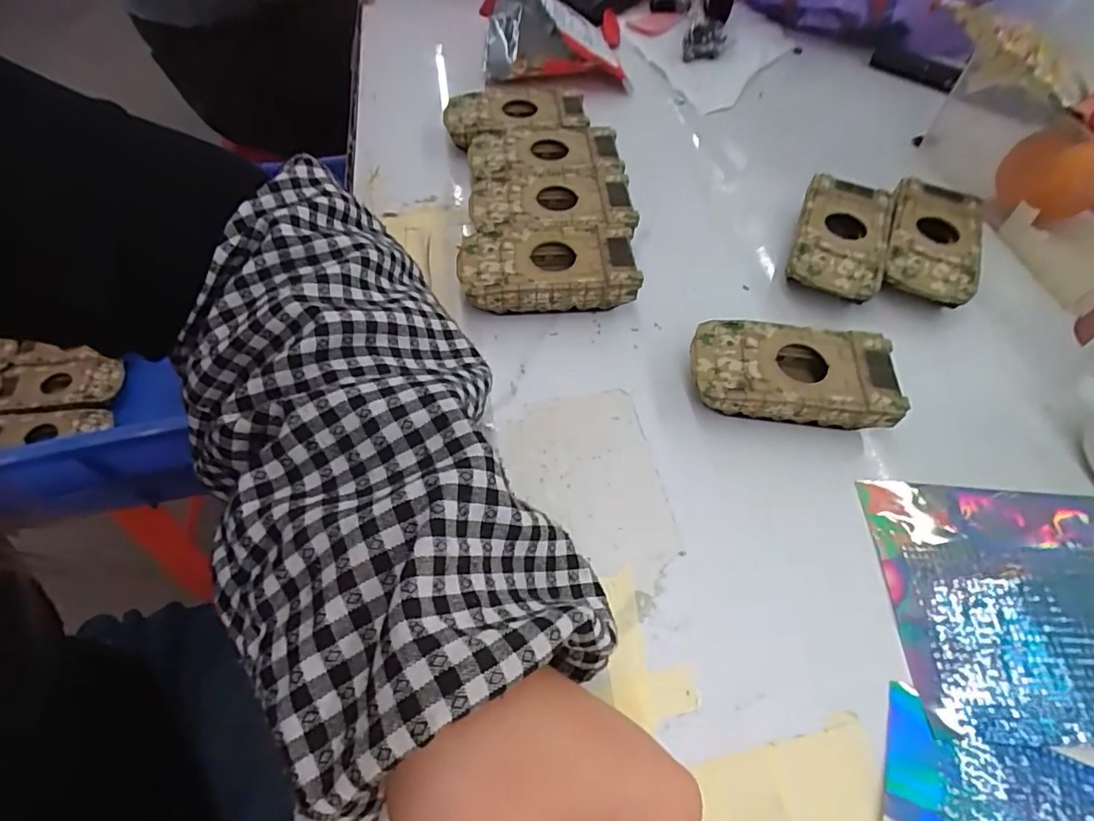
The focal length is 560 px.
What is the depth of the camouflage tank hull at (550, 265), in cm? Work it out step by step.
Edges: (457, 277), (640, 270)
Physical size ≈ 10.3 cm
Size in the image = √((640 - 457)² + (277 - 270)²) = 183 px
Depth = focal length × physical size / size in the image = 560 × 10.3 / 183 = 31.5 cm
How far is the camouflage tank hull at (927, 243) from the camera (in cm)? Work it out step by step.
Edges: (932, 184), (932, 302)
Physical size ≈ 7.1 cm
Size in the image = 302 - 184 = 118 px
Depth = focal length × physical size / size in the image = 560 × 7.1 / 118 = 33.7 cm
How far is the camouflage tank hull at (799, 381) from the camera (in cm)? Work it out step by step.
Edges: (691, 375), (907, 397)
Physical size ≈ 10.9 cm
Size in the image = √((907 - 691)² + (397 - 375)²) = 217 px
Depth = focal length × physical size / size in the image = 560 × 10.9 / 217 = 28.1 cm
